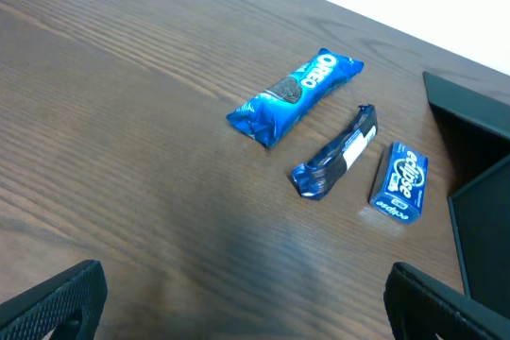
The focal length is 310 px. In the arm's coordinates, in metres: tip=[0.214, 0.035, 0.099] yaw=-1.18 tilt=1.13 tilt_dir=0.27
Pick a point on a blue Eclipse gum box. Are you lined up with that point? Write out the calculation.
Blue Eclipse gum box: pixel (399, 185)
Going straight down, the gripper lands at: (194, 339)
Gap right in the image ≈ 0.164 m
Gap up in the image ≈ 0.123 m
Image right, in the arm's axes = (cos(yaw), sin(yaw)) = (cos(-1.18), sin(-1.18)) = (0.381, -0.925)
Image up, in the arm's axes = (-sin(yaw), cos(yaw)) = (0.925, 0.381)
Move = gap right × image right + gap up × image up = 0.164 × (0.381, -0.925) + 0.123 × (0.925, 0.381) = (0.176, -0.105) m
New position = tip + move = (0.214, 0.035) + (0.176, -0.105) = (0.390, -0.070) m
Length of the move = √(0.176² + (-0.105)²) = 0.205 m
Lined up (within 0.02 m)? 0.205 ≥ 0.02, so no
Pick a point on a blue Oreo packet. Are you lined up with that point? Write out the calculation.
Blue Oreo packet: pixel (269, 114)
Going straight down, the gripper lands at: (194, 339)
Gap right in the image ≈ 0.042 m
Gap up in the image ≈ 0.164 m
Image right, in the arm's axes = (cos(yaw), sin(yaw)) = (cos(-1.18), sin(-1.18)) = (0.381, -0.925)
Image up, in the arm's axes = (-sin(yaw), cos(yaw)) = (0.925, 0.381)
Move = gap right × image right + gap up × image up = 0.042 × (0.381, -0.925) + 0.164 × (0.925, 0.381) = (0.168, 0.024) m
New position = tip + move = (0.214, 0.035) + (0.168, 0.024) = (0.382, 0.059) m
Length of the move = √(0.168² + 0.024²) = 0.170 m
Lined up (within 0.02 m)? 0.170 ≥ 0.02, so no
